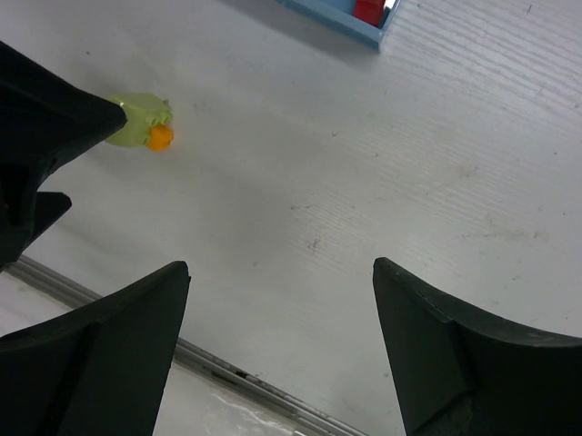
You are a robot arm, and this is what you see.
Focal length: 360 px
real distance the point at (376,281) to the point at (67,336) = 11 cm.
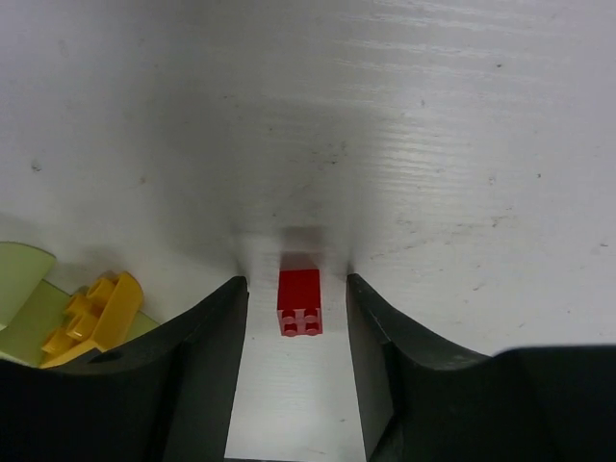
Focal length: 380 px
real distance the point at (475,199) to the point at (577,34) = 5 cm.
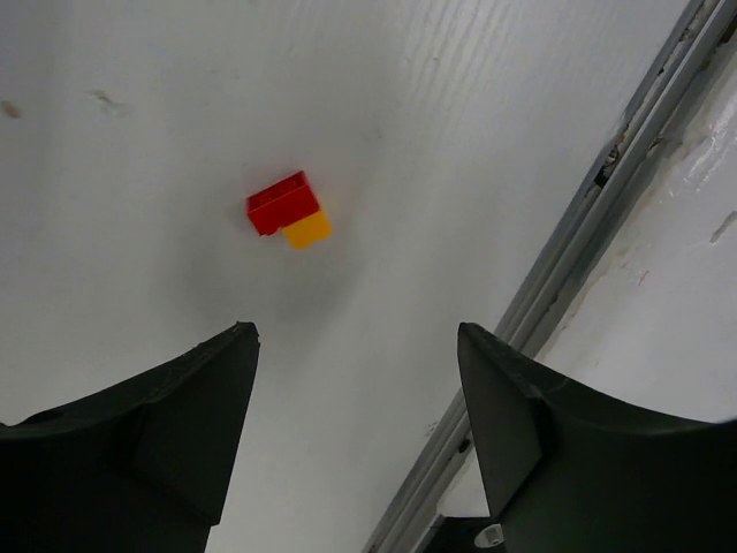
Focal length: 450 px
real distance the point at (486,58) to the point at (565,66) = 3 cm.
